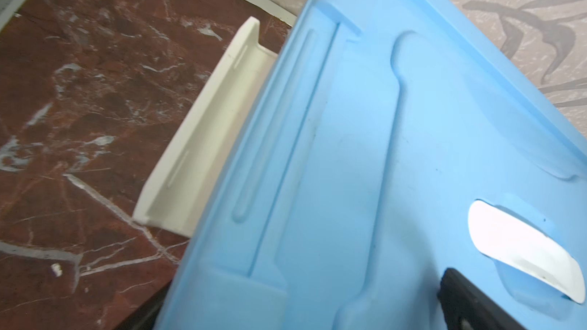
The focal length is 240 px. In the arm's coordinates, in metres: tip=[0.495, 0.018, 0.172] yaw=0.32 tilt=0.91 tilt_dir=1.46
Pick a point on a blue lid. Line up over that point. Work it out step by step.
Blue lid: pixel (398, 125)
Going straight down, the gripper lands at: (317, 285)
Error right in the image ≈ 0.033 m
Error up in the image ≈ 0.062 m
Image right, in the arm's axes = (cos(yaw), sin(yaw)) = (cos(0.32), sin(0.32)) = (0.949, 0.315)
Image up, in the arm's axes = (-sin(yaw), cos(yaw)) = (-0.315, 0.949)
Move = error right × image right + error up × image up = 0.033 × (0.949, 0.315) + 0.062 × (-0.315, 0.949) = (0.012, 0.069) m
Target = tip + move = (0.495, 0.018) + (0.012, 0.069) = (0.507, 0.087) m
Distance to move = √(0.012² + 0.069²) = 0.070 m
Lined up already (within 0.02 m)? 0.070 ≥ 0.02, so no
